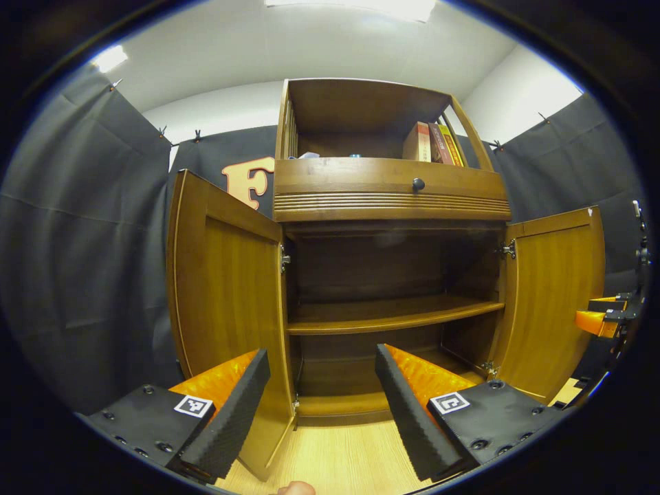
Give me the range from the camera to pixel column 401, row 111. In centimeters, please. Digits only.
69.8
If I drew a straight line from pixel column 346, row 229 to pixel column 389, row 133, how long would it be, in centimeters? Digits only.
72.9
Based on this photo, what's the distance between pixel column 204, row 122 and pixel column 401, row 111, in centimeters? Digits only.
135.3
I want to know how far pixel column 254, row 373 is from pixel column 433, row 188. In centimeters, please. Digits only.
46.5
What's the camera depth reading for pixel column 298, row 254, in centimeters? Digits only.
70.7
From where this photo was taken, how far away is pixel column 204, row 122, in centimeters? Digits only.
117.0
